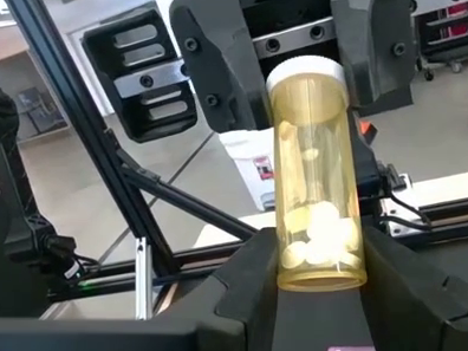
How wide is the yellow bottle located at (322, 267), for grasping purposes?
approx. 2.2 cm
Camera-to-white round cap located at (317, 65) range?
approx. 11.5 cm
Determine the distance from the yellow bottle located at (322, 267) to the white round cap located at (317, 65).
approx. 6.0 cm
How far off is the yellow bottle located at (322, 267) from whoever took this picture?
approx. 9.2 cm
The length of the yellow bottle located at (322, 267) is what?
approx. 6.8 cm
